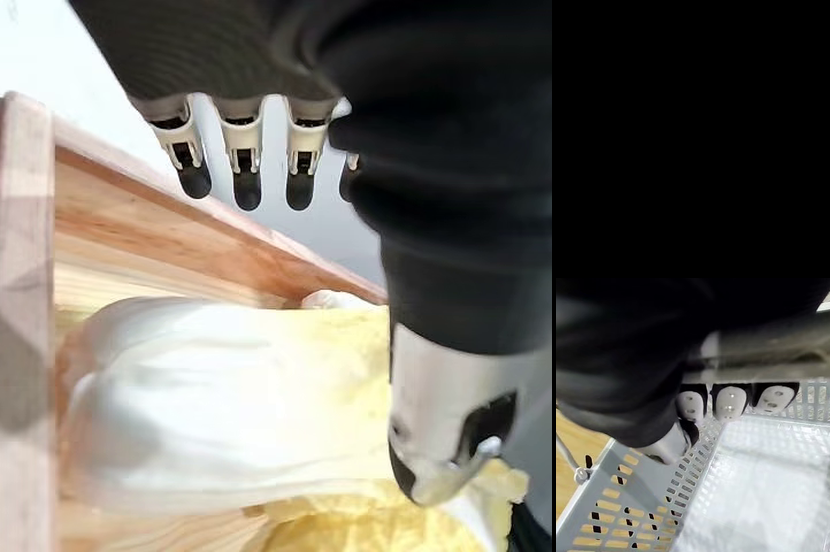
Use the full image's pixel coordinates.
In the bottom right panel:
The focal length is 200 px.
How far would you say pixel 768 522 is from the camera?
0.920 ft

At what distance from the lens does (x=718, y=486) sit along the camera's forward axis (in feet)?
1.111

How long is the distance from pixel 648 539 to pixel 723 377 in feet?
0.964

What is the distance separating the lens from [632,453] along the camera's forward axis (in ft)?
0.787

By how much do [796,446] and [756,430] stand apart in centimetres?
6.9

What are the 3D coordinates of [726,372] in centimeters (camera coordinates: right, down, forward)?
(1.1, -1.4, 6.8)

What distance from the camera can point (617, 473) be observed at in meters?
0.228

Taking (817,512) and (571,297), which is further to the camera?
(817,512)

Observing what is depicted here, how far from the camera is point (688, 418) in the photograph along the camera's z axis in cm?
10.2

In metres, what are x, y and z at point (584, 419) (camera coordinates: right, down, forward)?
(-0.036, 0.002, 0.068)

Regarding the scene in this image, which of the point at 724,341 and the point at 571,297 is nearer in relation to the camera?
the point at 571,297

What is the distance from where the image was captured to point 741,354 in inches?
2.47

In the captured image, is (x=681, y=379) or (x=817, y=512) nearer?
(x=681, y=379)

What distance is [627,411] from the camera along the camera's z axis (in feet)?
0.212

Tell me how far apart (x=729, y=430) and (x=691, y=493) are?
132 mm

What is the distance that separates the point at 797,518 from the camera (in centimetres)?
26.9

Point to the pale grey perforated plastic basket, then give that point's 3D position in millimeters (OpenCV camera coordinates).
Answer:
[616,528], at (-92, 136, 237)

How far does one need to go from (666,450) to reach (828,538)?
271 millimetres
